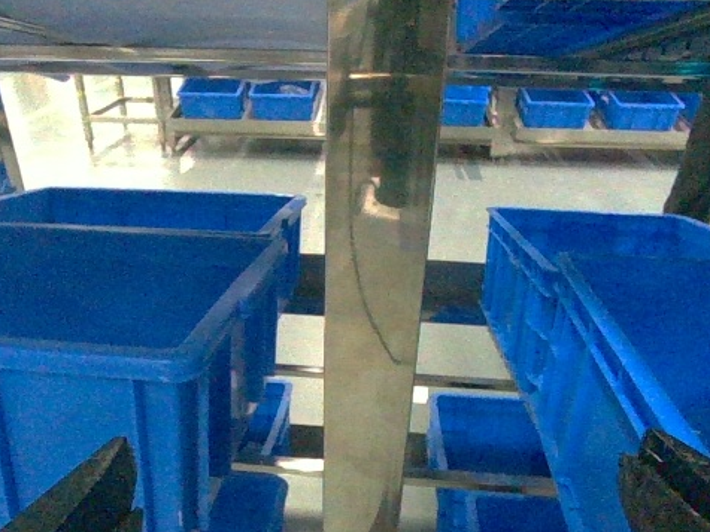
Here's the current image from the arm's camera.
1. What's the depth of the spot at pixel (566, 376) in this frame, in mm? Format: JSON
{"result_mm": 534}
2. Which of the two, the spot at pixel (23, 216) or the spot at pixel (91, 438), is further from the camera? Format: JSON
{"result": "spot at pixel (23, 216)"}
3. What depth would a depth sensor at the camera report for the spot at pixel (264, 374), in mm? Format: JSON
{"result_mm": 665}
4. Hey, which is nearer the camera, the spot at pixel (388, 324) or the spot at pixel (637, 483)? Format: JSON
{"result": "spot at pixel (637, 483)"}
